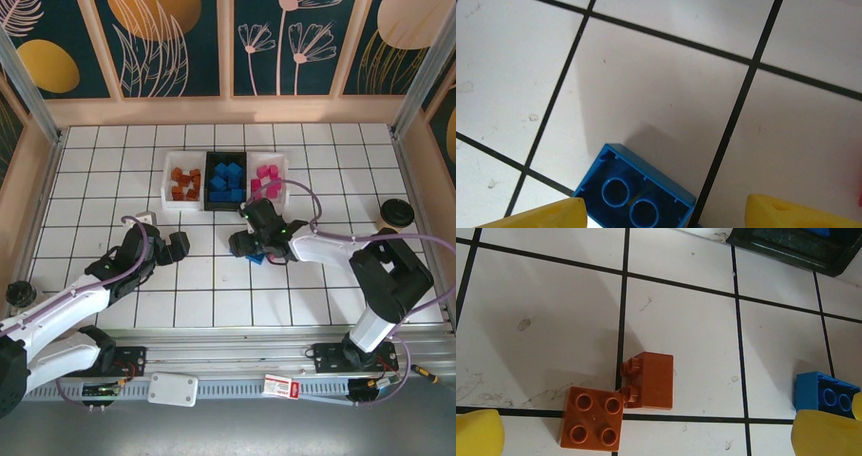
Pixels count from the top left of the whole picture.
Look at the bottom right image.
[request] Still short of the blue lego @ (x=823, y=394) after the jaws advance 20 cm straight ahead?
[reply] Nope.
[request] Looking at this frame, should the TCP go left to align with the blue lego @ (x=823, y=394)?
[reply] Nope.
